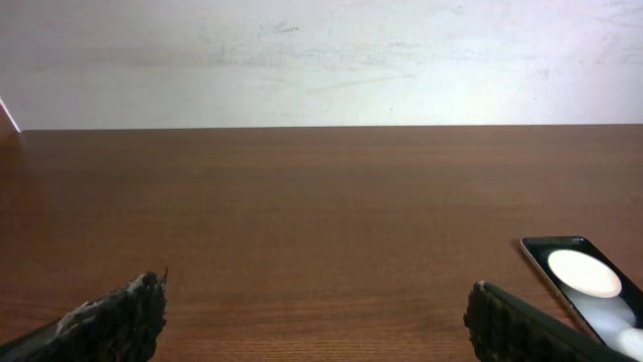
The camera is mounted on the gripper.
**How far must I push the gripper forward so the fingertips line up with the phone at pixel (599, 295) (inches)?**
Estimated 5.6 in.

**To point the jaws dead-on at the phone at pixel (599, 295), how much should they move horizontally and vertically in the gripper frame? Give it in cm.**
To center the phone at pixel (599, 295) on the tool axis, the gripper moves 24.6 cm to the right and 14.3 cm down.

